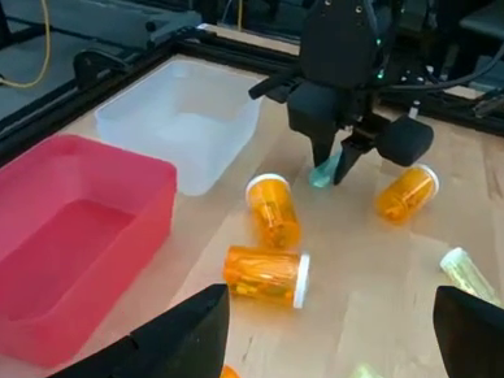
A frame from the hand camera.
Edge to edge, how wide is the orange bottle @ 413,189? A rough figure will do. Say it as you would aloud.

four centimetres

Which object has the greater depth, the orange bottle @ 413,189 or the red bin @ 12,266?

the orange bottle

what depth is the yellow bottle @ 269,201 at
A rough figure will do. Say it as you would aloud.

forty-two centimetres

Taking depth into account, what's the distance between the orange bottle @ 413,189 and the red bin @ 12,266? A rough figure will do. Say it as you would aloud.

forty centimetres

